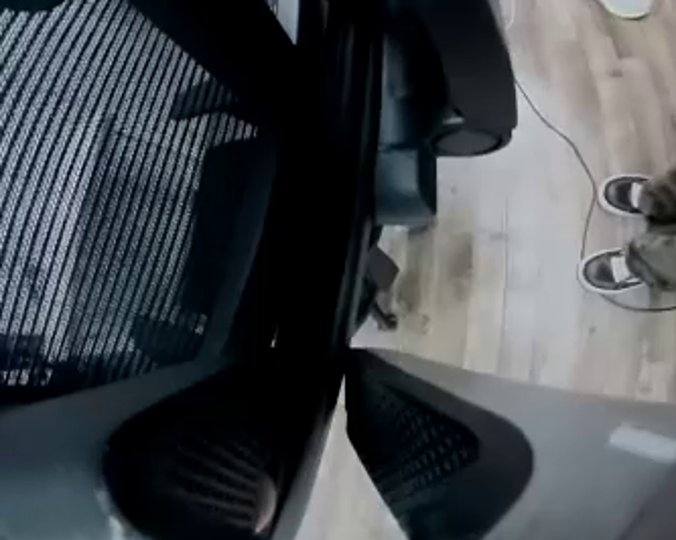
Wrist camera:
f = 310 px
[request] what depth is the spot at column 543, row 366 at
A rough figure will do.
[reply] 0.77 meters.
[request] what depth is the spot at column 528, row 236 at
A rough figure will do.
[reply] 0.79 meters.
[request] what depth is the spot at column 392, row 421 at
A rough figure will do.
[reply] 0.08 meters.
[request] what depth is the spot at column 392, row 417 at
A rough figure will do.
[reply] 0.08 meters.
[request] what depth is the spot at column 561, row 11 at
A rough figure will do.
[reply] 0.66 meters.
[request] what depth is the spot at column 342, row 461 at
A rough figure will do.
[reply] 1.07 meters.
